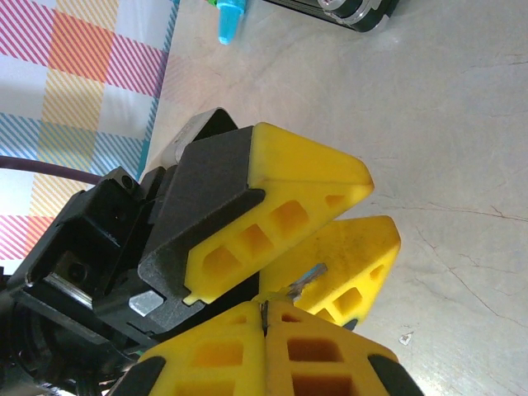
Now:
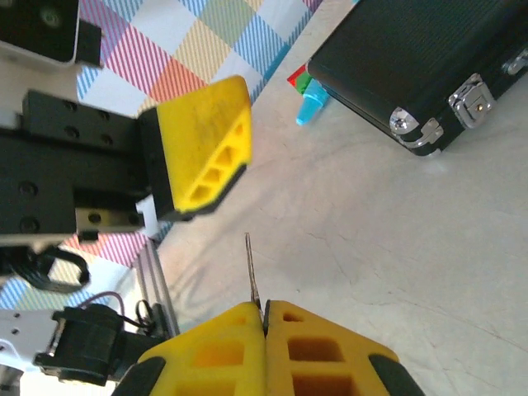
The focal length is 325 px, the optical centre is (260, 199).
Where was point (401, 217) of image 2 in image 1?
[363, 113]
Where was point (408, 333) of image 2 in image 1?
[404, 241]
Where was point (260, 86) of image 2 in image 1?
[173, 13]
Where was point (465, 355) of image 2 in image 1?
[470, 247]
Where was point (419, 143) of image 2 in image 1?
[361, 15]
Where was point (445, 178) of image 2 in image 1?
[401, 50]
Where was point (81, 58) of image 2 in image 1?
moved
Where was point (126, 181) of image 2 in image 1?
moved
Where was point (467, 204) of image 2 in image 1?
[434, 72]
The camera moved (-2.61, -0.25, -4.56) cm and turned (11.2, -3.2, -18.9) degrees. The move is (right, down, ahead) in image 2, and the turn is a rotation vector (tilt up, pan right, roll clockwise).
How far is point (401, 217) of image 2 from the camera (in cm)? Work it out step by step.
Same point in image 1: (363, 113)
Lens distortion: small
With the camera's turn undone = (363, 113) rotated by (-11.2, 3.2, 18.9) degrees = (393, 217)
Shift in x = 393 - 401 = -8 px, too small to triangulate
Depth ≈ 28.5 cm
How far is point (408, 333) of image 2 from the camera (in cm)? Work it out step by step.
Same point in image 1: (404, 241)
Lens distortion: small
With the camera's turn undone = (404, 241) rotated by (-11.2, 3.2, 18.9) degrees = (401, 362)
Shift in y = 362 - 333 = 29 px
Pixels from centre = 362 - 199 = 163 px
Depth = (focal length * move down - pixels from centre * move ahead) / shift = (325 * (-0.25) - 163 * (-4.56)) / 29 = (-81.25 - (-743.28)) / 29 = 662.03 / 29 = 22.8 cm
